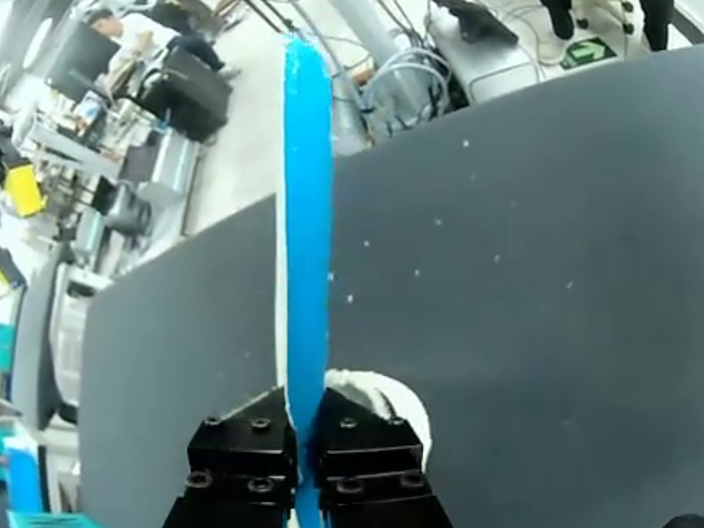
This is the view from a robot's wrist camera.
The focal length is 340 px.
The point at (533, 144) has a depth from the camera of 19.9 centimetres.
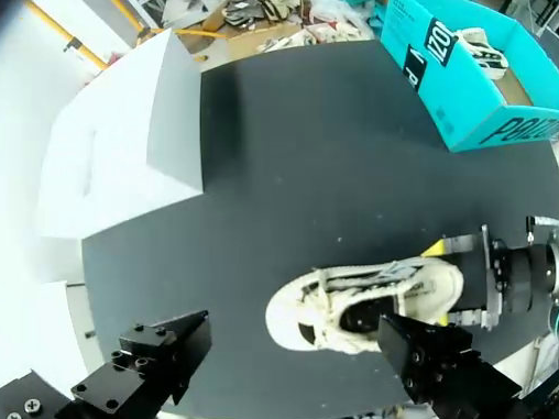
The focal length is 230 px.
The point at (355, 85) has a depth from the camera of 35.1 centimetres.
